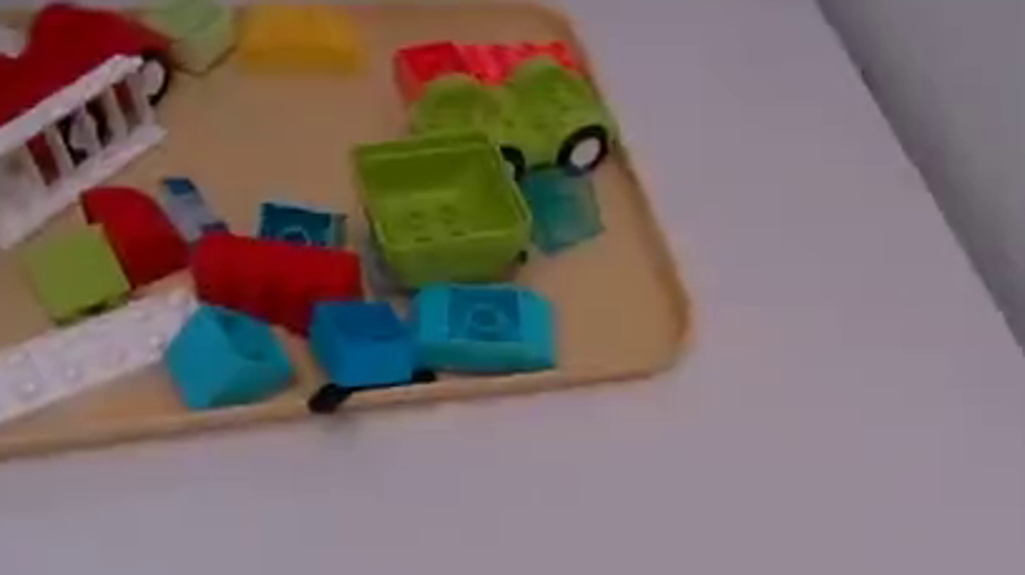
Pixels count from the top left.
Q: If the paler yellow block at (282,33) is the target, which direction of camera turn would correct the aim, right or left?
A: left
Q: An arm moving in from the image's right side grabs the first object it reaches horizontally. Which is it, the bright green block at (74,272) or the paler yellow block at (282,33)?
A: the paler yellow block
